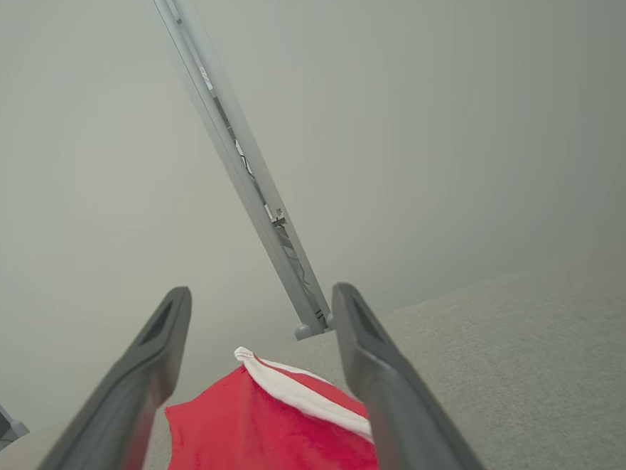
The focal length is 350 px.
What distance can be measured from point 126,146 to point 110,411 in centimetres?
72.9

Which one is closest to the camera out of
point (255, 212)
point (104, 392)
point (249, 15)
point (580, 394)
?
point (104, 392)

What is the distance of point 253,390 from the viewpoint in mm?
368

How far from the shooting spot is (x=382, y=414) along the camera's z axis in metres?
0.075

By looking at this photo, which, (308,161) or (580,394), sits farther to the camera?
(308,161)

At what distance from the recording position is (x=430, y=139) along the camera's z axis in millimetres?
665

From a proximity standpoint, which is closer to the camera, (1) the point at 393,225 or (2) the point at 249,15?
(2) the point at 249,15

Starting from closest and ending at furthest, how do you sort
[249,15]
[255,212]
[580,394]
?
[580,394], [249,15], [255,212]

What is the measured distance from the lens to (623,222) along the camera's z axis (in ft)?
2.299

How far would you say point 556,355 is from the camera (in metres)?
0.301

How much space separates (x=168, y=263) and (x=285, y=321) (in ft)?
0.960

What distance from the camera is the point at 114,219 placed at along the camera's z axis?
2.330ft

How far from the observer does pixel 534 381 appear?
284mm

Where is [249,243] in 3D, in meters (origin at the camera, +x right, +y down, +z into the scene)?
(-0.136, 0.018, 0.726)

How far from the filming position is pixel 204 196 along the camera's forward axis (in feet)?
2.288

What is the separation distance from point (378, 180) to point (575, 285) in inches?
14.42

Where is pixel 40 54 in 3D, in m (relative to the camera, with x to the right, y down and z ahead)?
(-0.523, -0.353, 0.620)

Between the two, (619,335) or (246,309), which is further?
(246,309)

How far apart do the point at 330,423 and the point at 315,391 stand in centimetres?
3.5

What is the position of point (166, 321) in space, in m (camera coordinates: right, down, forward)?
(-0.038, 0.022, 0.085)

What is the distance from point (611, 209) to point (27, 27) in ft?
3.681

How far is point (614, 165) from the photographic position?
67.2cm

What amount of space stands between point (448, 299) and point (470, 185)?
0.307 m
